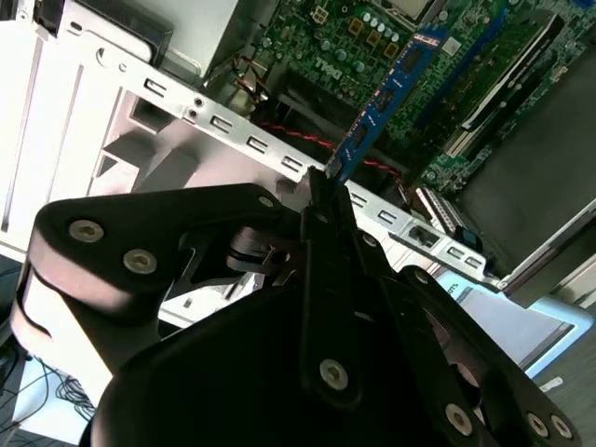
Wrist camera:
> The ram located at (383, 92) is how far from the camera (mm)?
149
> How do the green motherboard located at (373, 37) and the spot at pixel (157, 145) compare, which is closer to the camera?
green motherboard located at (373, 37)
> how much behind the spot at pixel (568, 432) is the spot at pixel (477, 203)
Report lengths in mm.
269
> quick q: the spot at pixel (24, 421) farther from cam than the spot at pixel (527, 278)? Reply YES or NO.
YES.
